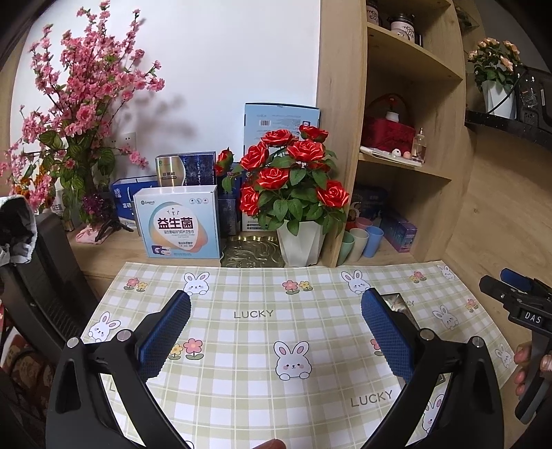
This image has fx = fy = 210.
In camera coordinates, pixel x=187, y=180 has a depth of 671 millimetres.
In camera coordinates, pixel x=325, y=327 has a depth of 447 millimetres.
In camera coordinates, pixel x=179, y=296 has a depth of 98 millimetres.
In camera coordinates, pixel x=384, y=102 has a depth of 657 millimetres.
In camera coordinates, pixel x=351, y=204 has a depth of 778 millimetres.
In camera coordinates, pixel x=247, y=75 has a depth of 659 millimetres.
